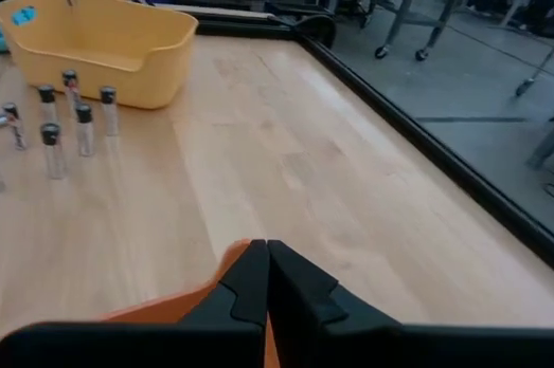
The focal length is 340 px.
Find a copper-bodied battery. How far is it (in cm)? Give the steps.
Pixel: (11, 110)
Edges: (8, 103), (23, 149)
Size in pixels = sqrt((23 - 8)^2 + (149 - 103)^2) = 48 px
Physical size: about 4.4 cm
Depth = focal length * physical size / size in pixels = 340 * 4.4 / 48 = 31.2 cm
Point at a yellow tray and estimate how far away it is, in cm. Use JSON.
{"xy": [119, 40], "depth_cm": 47.3}
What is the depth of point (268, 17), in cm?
69.7
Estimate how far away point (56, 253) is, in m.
0.24
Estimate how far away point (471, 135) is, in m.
2.21
